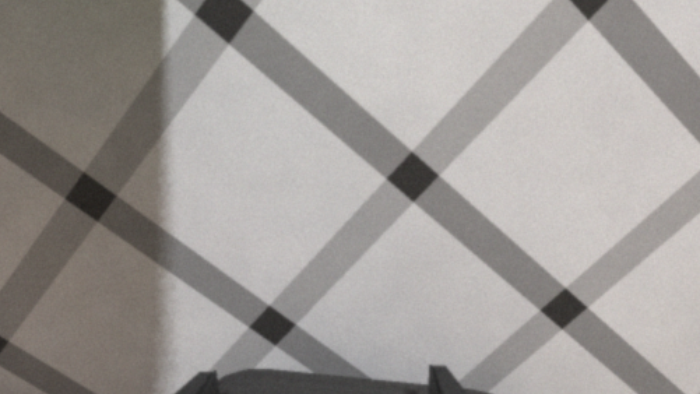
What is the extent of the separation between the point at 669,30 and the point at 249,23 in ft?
0.321

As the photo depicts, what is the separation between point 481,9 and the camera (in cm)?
10.4

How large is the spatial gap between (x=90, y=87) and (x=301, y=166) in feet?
0.175

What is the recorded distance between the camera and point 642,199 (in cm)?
11.7

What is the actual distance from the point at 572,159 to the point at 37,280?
14.8 centimetres

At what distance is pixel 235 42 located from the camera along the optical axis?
0.109m

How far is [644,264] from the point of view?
122 millimetres

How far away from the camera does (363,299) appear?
12.9 centimetres

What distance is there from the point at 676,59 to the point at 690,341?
8.2 centimetres

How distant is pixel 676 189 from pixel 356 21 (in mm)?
93

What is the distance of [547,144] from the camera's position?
113 mm

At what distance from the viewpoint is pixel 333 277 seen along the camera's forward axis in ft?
0.417

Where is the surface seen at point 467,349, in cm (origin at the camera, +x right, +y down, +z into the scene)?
(3.5, 4.5, 13.3)

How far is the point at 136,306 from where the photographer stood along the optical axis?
0.132m

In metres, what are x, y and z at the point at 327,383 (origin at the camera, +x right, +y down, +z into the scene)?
(-0.006, 0.055, 0.134)

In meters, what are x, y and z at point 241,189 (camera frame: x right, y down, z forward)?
(-0.028, -0.002, 0.120)

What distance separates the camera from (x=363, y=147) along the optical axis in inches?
4.54
